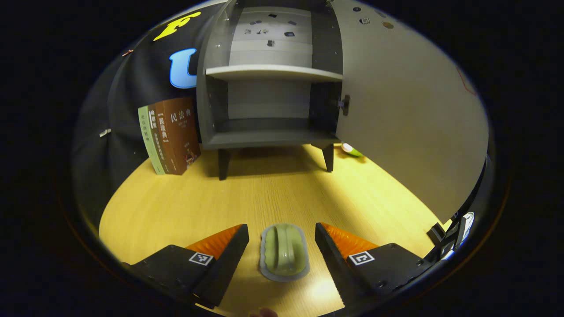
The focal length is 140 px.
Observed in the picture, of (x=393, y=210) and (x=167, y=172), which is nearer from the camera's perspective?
(x=393, y=210)

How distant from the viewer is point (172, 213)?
9.89 inches

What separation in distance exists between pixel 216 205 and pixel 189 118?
1.252 feet

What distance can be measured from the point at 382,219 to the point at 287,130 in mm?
382

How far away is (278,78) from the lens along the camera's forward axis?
1.312 feet

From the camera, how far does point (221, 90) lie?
0.40 meters

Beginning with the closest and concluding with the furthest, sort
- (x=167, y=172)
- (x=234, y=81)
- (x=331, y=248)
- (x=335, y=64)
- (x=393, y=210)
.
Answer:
1. (x=331, y=248)
2. (x=393, y=210)
3. (x=335, y=64)
4. (x=167, y=172)
5. (x=234, y=81)

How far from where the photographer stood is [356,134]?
0.912 feet

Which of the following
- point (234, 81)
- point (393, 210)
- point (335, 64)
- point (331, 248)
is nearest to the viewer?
point (331, 248)

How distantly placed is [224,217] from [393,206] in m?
0.44

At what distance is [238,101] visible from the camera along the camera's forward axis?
0.51 m

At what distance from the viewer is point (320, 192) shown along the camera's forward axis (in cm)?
35.1

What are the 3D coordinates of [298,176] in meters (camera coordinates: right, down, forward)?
(0.052, 0.057, 0.413)

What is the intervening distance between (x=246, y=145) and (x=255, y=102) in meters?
0.32

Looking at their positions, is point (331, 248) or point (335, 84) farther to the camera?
point (335, 84)

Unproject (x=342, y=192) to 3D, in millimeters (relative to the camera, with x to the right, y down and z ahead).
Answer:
(167, 101, 348)

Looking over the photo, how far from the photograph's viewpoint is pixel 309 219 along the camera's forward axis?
0.28 metres

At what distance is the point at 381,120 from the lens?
19.9cm

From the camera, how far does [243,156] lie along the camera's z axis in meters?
0.52

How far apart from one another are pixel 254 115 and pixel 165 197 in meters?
0.48

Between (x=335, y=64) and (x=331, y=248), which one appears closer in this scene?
(x=331, y=248)

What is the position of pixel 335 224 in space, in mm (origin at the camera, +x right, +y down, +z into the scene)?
(119, 158, 258)

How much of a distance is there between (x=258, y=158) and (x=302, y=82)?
1.310 feet
